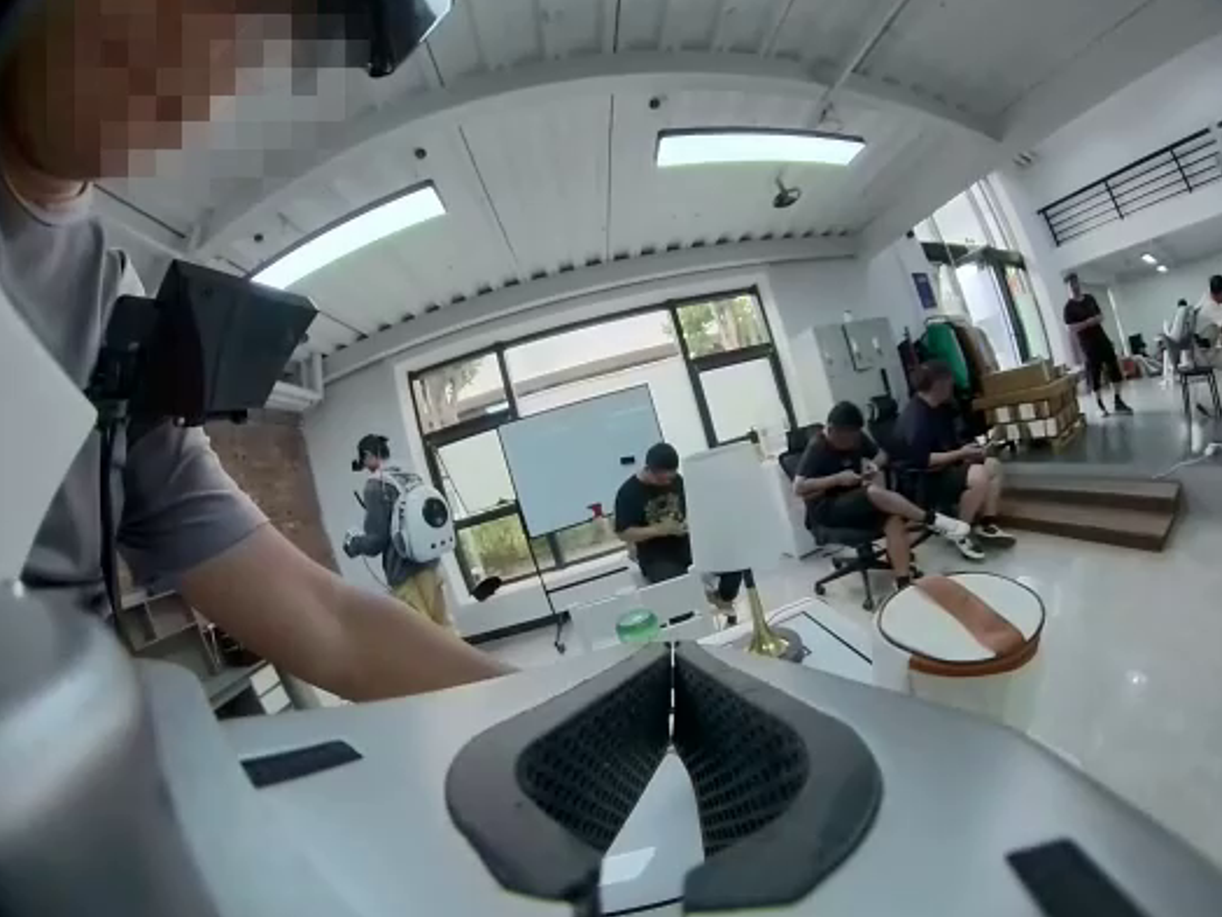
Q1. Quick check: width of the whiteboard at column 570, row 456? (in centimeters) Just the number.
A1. 116.5

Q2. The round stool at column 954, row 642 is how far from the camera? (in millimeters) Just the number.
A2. 207

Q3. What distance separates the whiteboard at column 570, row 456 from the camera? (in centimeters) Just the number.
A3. 263.1

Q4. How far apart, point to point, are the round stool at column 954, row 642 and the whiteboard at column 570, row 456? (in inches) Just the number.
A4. 102.5

